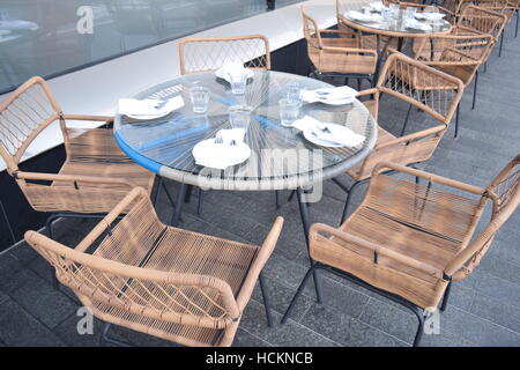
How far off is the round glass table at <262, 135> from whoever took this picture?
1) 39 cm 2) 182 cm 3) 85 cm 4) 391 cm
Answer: 2
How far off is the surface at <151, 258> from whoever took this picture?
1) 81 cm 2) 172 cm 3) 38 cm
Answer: 2
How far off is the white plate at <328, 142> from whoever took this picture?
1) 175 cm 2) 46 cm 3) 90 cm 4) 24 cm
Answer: 1
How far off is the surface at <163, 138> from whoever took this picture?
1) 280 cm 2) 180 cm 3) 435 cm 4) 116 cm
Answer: 2
